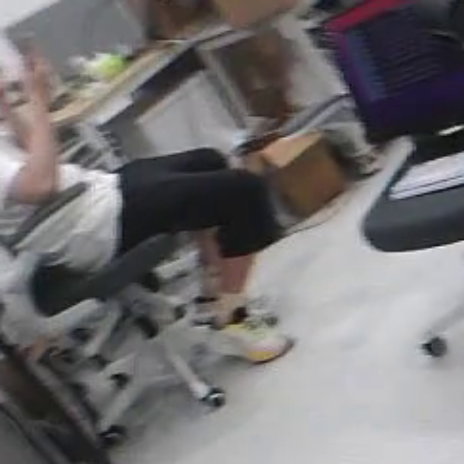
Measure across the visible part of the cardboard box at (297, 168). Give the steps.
Physical size ≈ 27.6 cm
Edges: (278, 139), (321, 204)
Apparent size = sqrt((321 - 278)^2 + (204 - 139)^2) = 78 px
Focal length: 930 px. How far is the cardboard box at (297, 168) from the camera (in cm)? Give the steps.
Distance = focal length * physical size / apparent size = 930 * 27.6 / 78 = 329.1 cm
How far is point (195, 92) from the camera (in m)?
3.605
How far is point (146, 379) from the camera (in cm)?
294.2
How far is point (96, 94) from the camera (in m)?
3.375
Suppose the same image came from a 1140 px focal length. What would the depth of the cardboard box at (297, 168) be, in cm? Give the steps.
Distance = focal length * physical size / apparent size = 1140 * 27.6 / 78 = 403.4 cm
